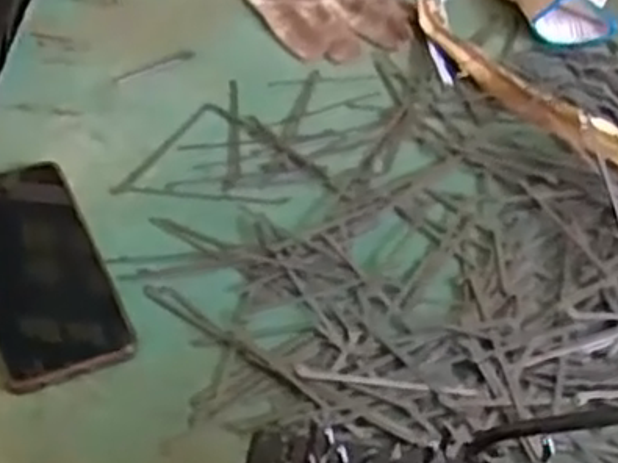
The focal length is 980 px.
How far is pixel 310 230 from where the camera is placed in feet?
2.086

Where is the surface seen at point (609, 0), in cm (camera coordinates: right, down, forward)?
(25.4, -19.5, 83.2)

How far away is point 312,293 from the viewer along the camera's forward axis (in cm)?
60.2

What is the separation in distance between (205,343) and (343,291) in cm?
9.2

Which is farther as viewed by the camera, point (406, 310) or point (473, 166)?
point (473, 166)

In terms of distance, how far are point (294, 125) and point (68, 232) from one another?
19.4 centimetres

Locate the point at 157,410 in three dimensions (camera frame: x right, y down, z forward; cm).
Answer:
(-8.4, 9.9, 53.9)

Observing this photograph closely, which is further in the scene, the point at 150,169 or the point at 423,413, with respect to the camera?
the point at 150,169

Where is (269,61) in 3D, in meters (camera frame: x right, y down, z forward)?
(-0.030, -0.130, 0.755)

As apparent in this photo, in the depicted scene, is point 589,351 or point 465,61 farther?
point 465,61

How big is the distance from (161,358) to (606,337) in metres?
0.266

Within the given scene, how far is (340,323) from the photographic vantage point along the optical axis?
1.921 feet

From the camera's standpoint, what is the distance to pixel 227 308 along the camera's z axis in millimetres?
590

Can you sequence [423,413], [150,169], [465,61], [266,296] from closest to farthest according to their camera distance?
[423,413]
[266,296]
[150,169]
[465,61]

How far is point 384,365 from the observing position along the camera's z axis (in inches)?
22.16

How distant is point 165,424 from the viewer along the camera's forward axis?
1.749ft

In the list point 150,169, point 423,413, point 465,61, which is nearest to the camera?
point 423,413

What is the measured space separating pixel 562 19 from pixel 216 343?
1.362 feet

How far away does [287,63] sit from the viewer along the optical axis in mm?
755

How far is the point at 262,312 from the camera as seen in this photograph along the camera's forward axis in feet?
1.928

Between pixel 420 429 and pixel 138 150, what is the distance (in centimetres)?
28.2

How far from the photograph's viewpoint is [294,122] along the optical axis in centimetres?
70.9

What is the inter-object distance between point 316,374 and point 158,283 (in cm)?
11.9
